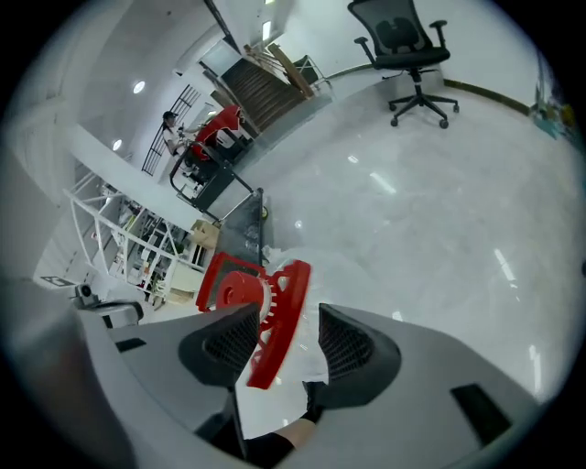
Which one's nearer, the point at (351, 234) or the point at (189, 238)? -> the point at (351, 234)
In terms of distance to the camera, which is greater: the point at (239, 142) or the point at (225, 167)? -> the point at (239, 142)
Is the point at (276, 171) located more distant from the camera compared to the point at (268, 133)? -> nope
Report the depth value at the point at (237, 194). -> 155 centimetres
